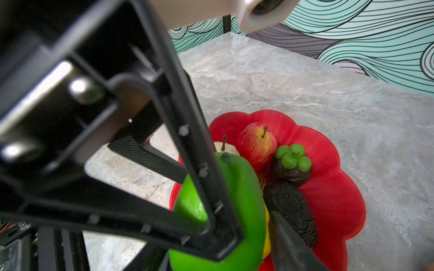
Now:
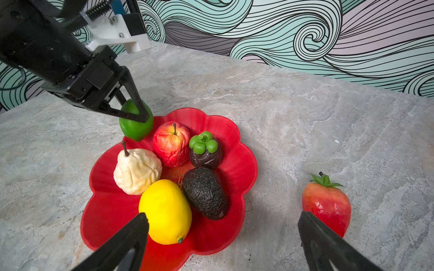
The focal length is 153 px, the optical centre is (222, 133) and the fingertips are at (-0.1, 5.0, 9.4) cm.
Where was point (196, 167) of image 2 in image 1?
[280, 181]
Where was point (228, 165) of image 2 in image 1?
[315, 190]
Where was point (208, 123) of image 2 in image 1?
[296, 133]
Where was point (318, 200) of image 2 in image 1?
out of view
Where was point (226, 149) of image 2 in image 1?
[314, 169]
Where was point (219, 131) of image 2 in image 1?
[307, 146]
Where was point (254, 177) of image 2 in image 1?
[361, 221]
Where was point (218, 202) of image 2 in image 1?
[311, 237]
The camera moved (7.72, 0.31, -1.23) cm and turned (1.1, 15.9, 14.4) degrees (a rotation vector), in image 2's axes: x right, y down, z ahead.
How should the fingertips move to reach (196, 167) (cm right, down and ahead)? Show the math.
Match in image 1: (280, 181)
Lens distortion: small
Without the rotation = (280, 181) rotated by (-1.1, -15.9, -14.4) degrees = (245, 171)
Disparity in x = 245 − 196 = 49 px
Pixels from centre = 245 − 222 = 23 px
Depth = (focal length × move right − pixels from centre × move ahead) ÷ disparity = (153 × 7.72 − 23 × (-1.23)) ÷ 49 = (1181.16 − (-28.29)) ÷ 49 = 1209.45 ÷ 49 = 24.7 cm
Right of the camera ≈ -4.2 cm
Down from the camera ≈ 5.2 cm
Offset = (right, down, depth) − fingertips = (-4.2, 5.2, 24.7) − (-0.1, 5.0, 9.4) = (-4.1, 0.2, 15.3) cm
If I closed now, would that point be between the fingertips? no
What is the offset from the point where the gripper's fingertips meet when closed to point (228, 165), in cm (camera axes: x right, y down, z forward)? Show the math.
Match in image 1: (315, 190)
Lens distortion: small
Without the rotation = (315, 190) rotated by (-1.1, -15.9, -14.4) degrees = (275, 169)
Disparity in x = 275 − 228 = 47 px
Pixels from centre = 275 − 222 = 53 px
Depth = (focal length × move right − pixels from centre × move ahead) ÷ disparity = (153 × 7.72 − 53 × (-1.23)) ÷ 47 = (1181.16 − (-65.19)) ÷ 47 = 1246.35 ÷ 47 = 26.5 cm
Right of the camera ≈ 0.9 cm
Down from the camera ≈ 5.3 cm
Offset = (right, down, depth) − fingertips = (0.9, 5.3, 26.5) − (-0.1, 5.0, 9.4) = (1.0, 0.3, 17.1) cm
If I closed now, would that point be between the fingertips? no
